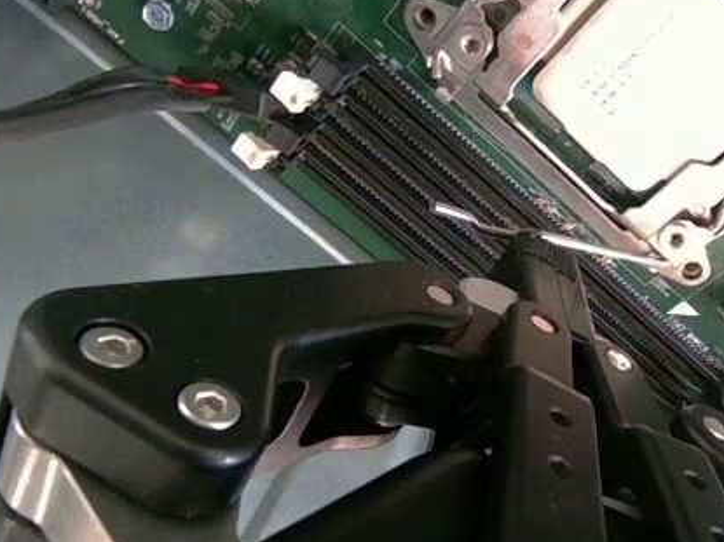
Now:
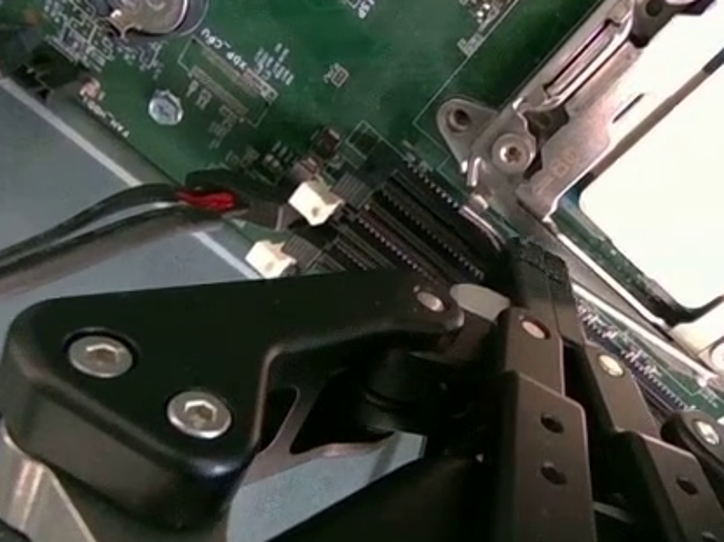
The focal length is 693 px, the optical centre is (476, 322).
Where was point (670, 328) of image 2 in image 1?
[621, 215]
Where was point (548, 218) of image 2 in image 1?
[505, 107]
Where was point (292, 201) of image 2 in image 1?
[273, 90]
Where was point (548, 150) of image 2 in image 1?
[504, 40]
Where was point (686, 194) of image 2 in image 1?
[628, 78]
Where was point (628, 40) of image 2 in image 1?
out of view
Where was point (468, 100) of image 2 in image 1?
out of view
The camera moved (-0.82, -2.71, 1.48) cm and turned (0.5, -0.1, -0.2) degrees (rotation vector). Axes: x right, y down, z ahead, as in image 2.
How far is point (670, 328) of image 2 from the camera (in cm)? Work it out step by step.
Match in image 1: (621, 215)
Lens distortion: small
Without the rotation = (621, 215) rotated by (-0.5, 0.1, 0.2) degrees = (622, 222)
Disparity in y = 222 - 328 = -106 px
Pixels from centre = 222 - 322 = -100 px
Depth = (focal length × move down - pixels from centre × move ahead) / disparity = (693 × (-2.71) - (-100) × 1.48) / (-106) = (-1878.03 - (-148)) / (-106) = -1730.03 / (-106) = 16.3 cm
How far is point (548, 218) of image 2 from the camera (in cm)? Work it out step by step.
Match in image 1: (505, 107)
Lens distortion: small
Without the rotation = (505, 107) rotated by (-0.5, 0.1, 0.2) degrees = (507, 114)
Disparity in y = 114 - 218 = -104 px
Pixels from centre = 114 - 322 = -208 px
Depth = (focal length × move down - pixels from centre × move ahead) / disparity = (693 × (-2.71) - (-208) × 1.48) / (-104) = (-1878.03 - (-307.84)) / (-104) = -1570.19 / (-104) = 15.1 cm
